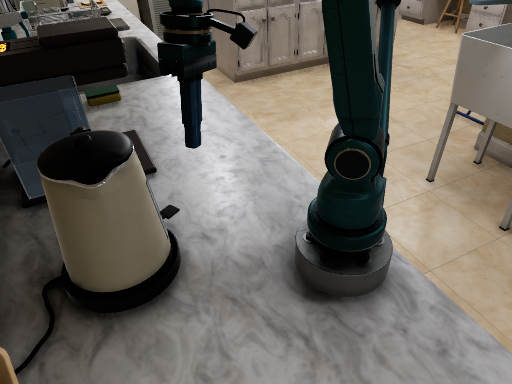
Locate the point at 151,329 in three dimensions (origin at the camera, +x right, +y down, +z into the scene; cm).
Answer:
(-14.4, 19.0, 54.0)

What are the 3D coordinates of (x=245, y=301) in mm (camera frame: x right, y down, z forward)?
(-15, 160, 572)

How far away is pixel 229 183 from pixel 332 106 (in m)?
2.670

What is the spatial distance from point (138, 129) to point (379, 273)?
731mm

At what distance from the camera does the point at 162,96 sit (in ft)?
3.945

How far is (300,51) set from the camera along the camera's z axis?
3.834m

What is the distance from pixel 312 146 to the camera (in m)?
2.770

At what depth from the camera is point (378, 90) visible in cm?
43.3

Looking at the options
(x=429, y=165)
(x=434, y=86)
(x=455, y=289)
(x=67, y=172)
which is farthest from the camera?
(x=434, y=86)

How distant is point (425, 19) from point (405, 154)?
3.542 meters

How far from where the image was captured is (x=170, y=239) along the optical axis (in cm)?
65.8

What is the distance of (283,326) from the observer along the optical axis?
0.537 m

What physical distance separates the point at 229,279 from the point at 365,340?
21.5cm

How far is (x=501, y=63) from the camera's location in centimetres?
174.5

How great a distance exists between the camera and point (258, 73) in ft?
12.668

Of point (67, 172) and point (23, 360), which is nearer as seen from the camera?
point (67, 172)

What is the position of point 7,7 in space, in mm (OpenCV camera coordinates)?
(-1325, -984, 2085)

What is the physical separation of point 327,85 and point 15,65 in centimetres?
325.3

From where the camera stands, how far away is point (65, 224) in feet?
1.641

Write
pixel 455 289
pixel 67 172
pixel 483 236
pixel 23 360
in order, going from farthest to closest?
pixel 483 236
pixel 455 289
pixel 23 360
pixel 67 172

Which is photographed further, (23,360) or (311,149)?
(311,149)

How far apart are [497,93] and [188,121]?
5.838 ft
